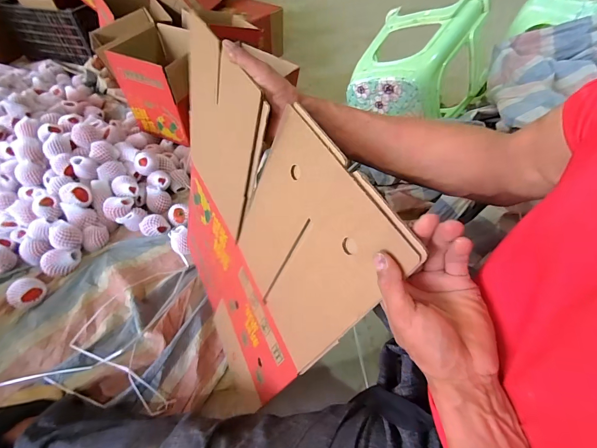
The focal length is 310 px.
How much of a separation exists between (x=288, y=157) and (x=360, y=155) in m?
0.09

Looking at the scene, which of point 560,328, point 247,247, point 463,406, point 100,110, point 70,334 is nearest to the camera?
point 560,328

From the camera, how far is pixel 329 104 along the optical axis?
15.43 inches

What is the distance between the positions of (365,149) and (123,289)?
0.76 m

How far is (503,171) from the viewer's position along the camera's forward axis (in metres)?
0.35

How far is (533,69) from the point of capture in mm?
1033

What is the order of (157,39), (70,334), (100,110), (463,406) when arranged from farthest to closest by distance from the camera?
(100,110)
(157,39)
(70,334)
(463,406)

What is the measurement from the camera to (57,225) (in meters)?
0.89

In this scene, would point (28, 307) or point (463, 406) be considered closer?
point (463, 406)

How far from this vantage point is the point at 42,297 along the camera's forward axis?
82.5 cm

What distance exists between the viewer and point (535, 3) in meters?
1.26

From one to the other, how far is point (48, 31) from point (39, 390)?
202.9 centimetres

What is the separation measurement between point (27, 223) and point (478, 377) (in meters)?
1.18

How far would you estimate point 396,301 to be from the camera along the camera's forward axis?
0.27 m

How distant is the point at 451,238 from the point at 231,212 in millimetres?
380

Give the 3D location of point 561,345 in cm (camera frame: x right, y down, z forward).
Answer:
(17.0, 7.9, 20.3)

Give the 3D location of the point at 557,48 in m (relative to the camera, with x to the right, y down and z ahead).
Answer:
(0.936, -0.637, 1.139)

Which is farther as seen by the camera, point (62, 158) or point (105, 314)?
point (62, 158)

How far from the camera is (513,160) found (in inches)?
13.45

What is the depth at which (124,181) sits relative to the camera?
995 mm

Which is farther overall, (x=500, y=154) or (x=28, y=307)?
(x=28, y=307)

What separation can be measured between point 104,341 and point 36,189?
555mm

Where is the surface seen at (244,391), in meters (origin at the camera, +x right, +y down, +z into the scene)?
(-0.123, 0.384, 0.712)
